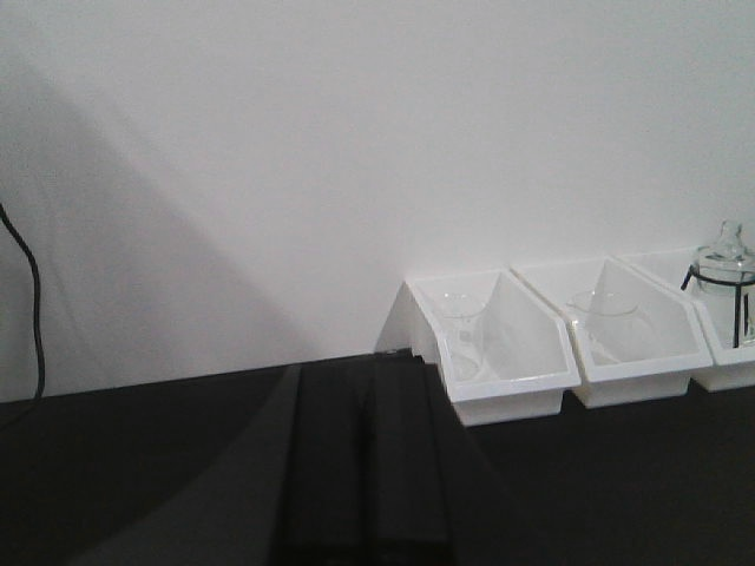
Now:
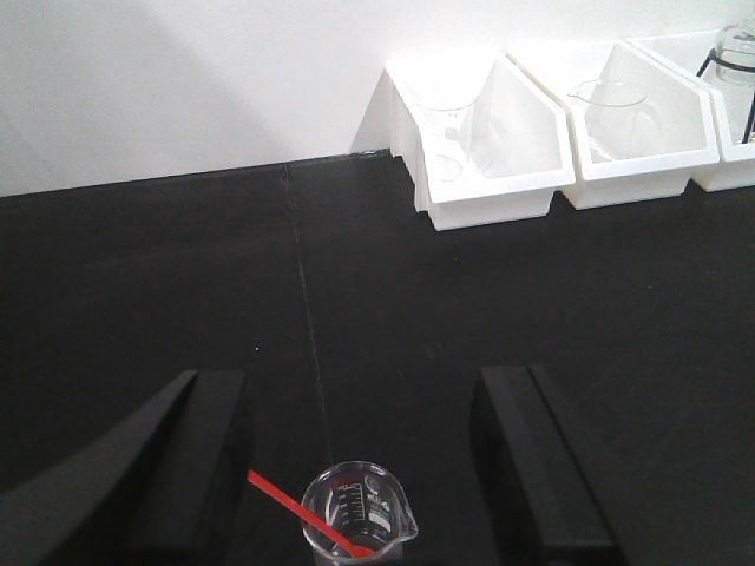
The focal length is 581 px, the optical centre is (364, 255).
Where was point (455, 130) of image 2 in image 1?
[469, 333]
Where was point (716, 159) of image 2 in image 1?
[710, 363]
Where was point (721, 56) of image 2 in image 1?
[699, 271]
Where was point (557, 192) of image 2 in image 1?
[566, 392]
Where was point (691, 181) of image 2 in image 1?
[693, 381]
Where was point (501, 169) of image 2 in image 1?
[514, 369]
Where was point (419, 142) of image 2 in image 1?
[435, 344]
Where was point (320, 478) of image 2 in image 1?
out of view
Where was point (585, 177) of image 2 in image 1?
[590, 379]
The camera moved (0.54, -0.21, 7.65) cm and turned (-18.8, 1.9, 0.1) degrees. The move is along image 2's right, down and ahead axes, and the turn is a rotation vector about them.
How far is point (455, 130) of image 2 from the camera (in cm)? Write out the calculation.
Match in image 1: (469, 333)
Lens distortion: small
Corrected for the turn = (469, 333) rotated by (18.8, -1.9, -0.1) degrees = (450, 140)
Parallax in y = 140 - 130 = 10 px
Pixels from centre = 140 - 255 = -115 px
Depth = (focal length * move down - pixels from centre * move ahead) / parallax = (581 * (-0.21) - (-115) * 7.65) / 10 = (-122.01 - (-879.75)) / 10 = 757.74 / 10 = 75.8 cm
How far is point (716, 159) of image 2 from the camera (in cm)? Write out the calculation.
Match in image 1: (710, 363)
Lens distortion: small
Corrected for the turn = (710, 363) rotated by (18.8, -1.9, -0.1) degrees = (682, 170)
Parallax in x = 682 - 716 = -34 px
Pixels from centre = 682 - 364 = 318 px
Depth = (focal length * move right - pixels from centre * move ahead) / parallax = (581 * 0.54 - 318 * 7.65) / (-34) = (313.74 - 2432.7) / (-34) = -2118.96 / (-34) = 62.3 cm
